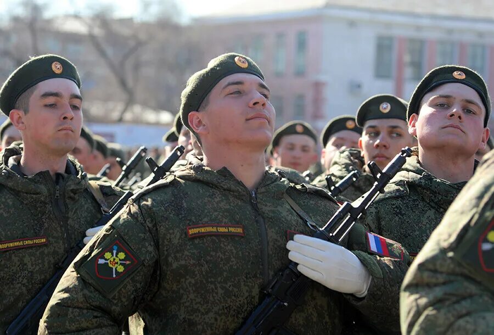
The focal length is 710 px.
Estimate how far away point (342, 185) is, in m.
4.83
